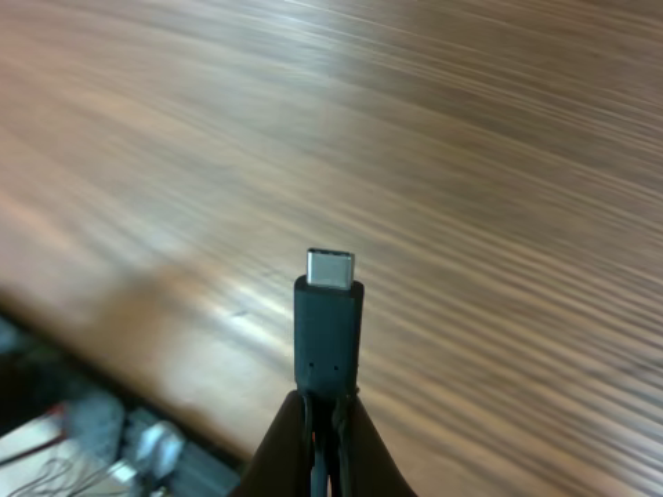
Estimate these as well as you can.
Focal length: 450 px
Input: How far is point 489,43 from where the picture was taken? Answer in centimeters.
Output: 21.5
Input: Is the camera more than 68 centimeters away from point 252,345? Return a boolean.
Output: False
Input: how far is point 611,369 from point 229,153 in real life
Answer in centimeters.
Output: 24.3
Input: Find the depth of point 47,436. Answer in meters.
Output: 0.354
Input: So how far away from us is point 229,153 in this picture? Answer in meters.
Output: 0.281
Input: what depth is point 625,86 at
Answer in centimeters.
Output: 19.8
